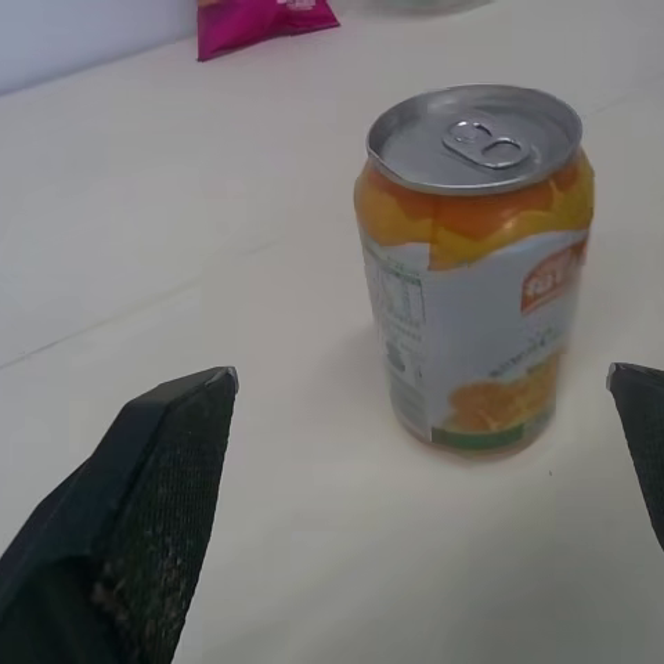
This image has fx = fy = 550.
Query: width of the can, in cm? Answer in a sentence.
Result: My estimate is 5.6 centimetres.
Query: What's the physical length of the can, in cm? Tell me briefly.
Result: About 11.0 centimetres, I think.
